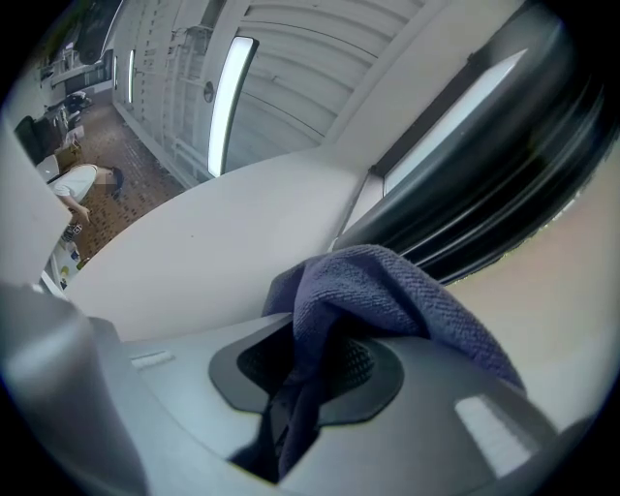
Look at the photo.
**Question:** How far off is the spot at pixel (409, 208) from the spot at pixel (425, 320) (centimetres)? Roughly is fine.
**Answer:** 9cm

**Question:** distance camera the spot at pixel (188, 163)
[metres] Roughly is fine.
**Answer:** 1.58m

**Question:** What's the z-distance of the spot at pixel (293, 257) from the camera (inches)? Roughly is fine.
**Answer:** 10in

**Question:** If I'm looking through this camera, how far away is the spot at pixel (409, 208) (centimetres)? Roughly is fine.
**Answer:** 11cm

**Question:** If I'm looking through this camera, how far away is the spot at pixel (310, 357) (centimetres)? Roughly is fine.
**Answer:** 8cm

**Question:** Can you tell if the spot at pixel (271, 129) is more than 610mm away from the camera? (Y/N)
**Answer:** Y

